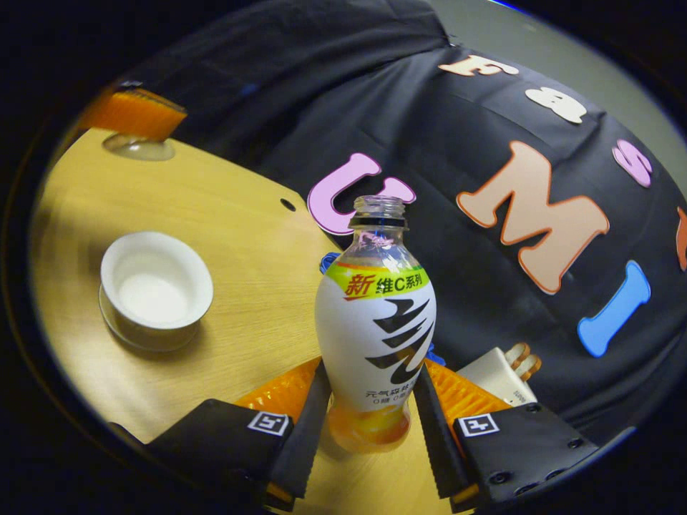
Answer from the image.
Estimate how far from the lens the desk located at (240, 214) is.
around 0.476 m
From where this photo was taken, how far away is the spot at pixel (517, 271)?
around 0.436 m
Is the spot at pixel (386, 242) set back farther from the camera than the spot at pixel (556, 317)? Reply YES or NO.
NO
